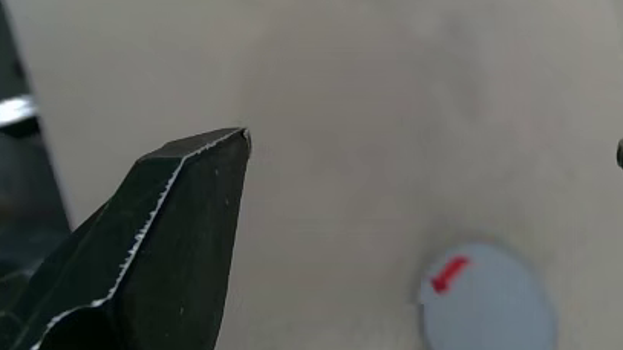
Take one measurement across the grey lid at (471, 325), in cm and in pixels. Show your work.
Actual span ≈ 5.1 cm
Opposite edges: (430, 348), (542, 288)
Span in pixels = √((542 - 430)² + (348 - 288)²) = 127 px
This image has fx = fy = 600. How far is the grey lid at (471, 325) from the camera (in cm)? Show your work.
Distance from the camera = focal length × actual span / span in pixels = 600 × 5.1 / 127 = 24.1 cm
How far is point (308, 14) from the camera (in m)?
0.301
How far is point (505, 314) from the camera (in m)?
0.232
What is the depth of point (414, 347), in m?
0.223
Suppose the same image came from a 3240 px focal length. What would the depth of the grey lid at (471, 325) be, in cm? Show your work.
Distance from the camera = focal length × actual span / span in pixels = 3240 × 5.1 / 127 = 130.1 cm
